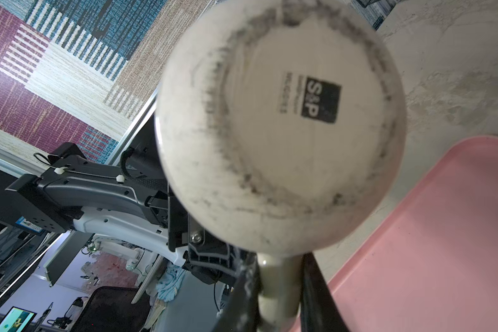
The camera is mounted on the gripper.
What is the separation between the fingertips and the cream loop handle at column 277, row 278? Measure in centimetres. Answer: 3.0cm in a straight line.
